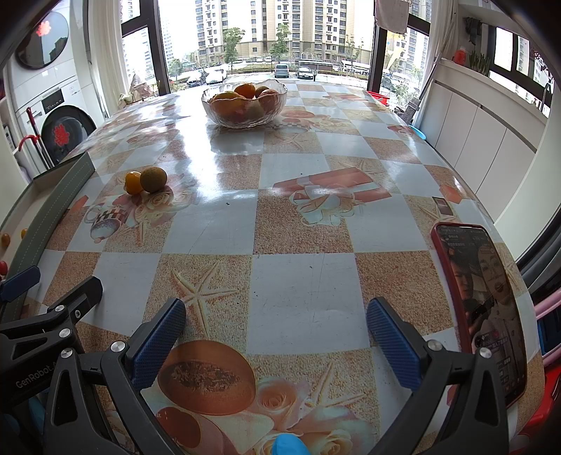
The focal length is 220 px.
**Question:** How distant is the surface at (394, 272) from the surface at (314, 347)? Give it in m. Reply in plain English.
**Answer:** Looks like 0.073 m.

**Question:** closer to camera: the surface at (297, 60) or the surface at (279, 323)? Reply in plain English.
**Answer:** The surface at (279, 323), by the look of it.

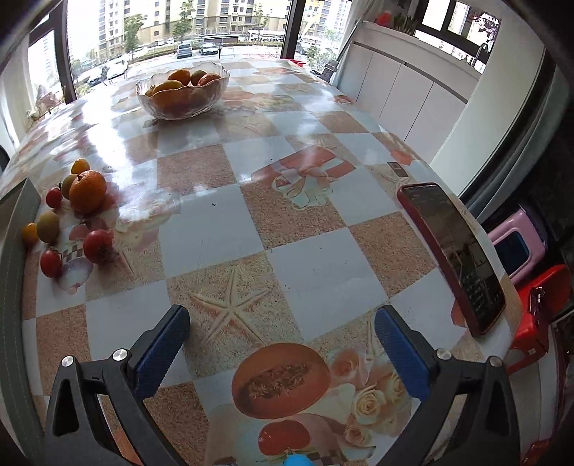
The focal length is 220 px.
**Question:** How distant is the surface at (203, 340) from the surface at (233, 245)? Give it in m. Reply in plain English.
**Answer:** Looks like 0.064 m.

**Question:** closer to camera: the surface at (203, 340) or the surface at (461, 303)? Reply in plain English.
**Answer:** The surface at (203, 340), by the look of it.

